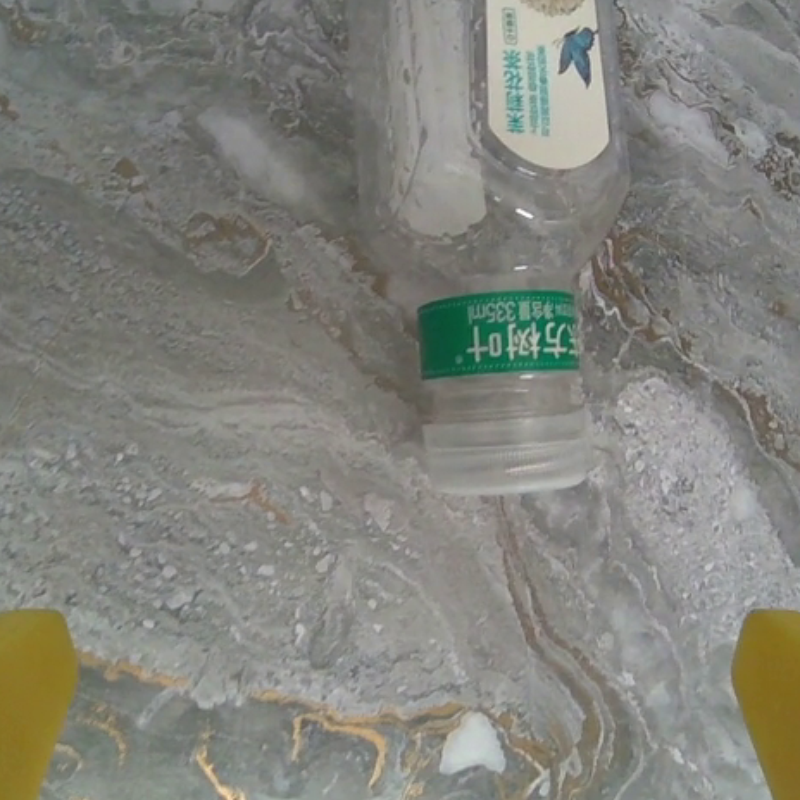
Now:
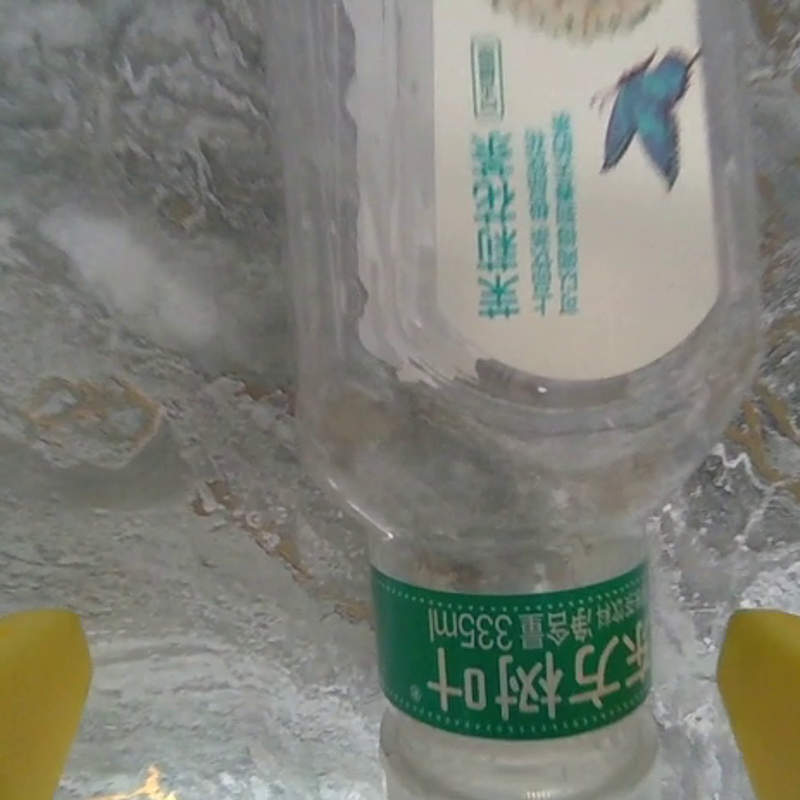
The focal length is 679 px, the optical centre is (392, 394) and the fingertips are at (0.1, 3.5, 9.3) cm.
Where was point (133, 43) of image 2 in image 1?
[258, 16]
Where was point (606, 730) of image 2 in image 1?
[560, 375]
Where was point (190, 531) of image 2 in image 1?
[285, 321]
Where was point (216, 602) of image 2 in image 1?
[300, 370]
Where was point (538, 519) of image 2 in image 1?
[527, 250]
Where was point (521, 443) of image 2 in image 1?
[522, 201]
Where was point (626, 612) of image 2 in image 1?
[569, 313]
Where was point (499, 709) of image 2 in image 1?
[508, 354]
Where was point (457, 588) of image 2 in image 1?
[484, 291]
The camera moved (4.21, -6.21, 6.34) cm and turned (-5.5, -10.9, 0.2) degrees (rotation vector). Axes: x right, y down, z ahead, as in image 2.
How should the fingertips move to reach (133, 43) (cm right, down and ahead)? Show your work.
Same point in image 1: (258, 16)
Lens distortion: small
Corrected for the turn = (258, 16) rotated by (5.5, 10.9, -0.2) degrees = (383, -65)
Disparity in x = 383 - 133 = 250 px
Pixels from centre = 383 - 392 = -9 px
Depth = (focal length * move right - pixels from centre * move ahead) / disparity = (679 * 4.21 - (-9) * 6.34) / 250 = (2858.59 - (-57.06)) / 250 = 2915.65 / 250 = 11.7 cm
Right of the camera = (x - centre x) * depth / focal length = (133 - 392) * 11.7 / 679 = -4.5 cm
Down from the camera = (y - centre y) * depth / focal length = (43 - 394) * 11.7 / 679 = -6.0 cm
Offset = (right, down, depth) - fingertips = (-4.5, -6.0, 11.7) - (0.1, 3.5, 9.3) = (-4.6, -9.5, 2.4) cm
Between the fingers? no
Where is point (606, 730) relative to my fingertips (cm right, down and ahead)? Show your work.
Same point in image 1: (560, 375)
Lens distortion: small
Corrected for the turn = (560, 375) rotated by (5.5, 10.9, -0.2) degrees = (708, 305)
Disparity in y = 305 - 730 = -425 px
Pixels from centre = 305 - 394 = -89 px
Depth = (focal length * move down - pixels from centre * move ahead) / disparity = (679 * (-6.21) - (-89) * 6.34) / (-425) = (-4216.59 - (-564.26)) / (-425) = -3652.33 / (-425) = 8.6 cm
Right of the camera = (x - centre x) * depth / focal length = (606 - 392) * 8.6 / 679 = 2.7 cm
Down from the camera = (y - centre y) * depth / focal length = (730 - 394) * 8.6 / 679 = 4.3 cm
Offset = (right, down, depth) - fingertips = (2.7, 4.3, 8.6) - (0.1, 3.5, 9.3) = (2.6, 0.8, -0.7) cm
Between the fingers? maybe
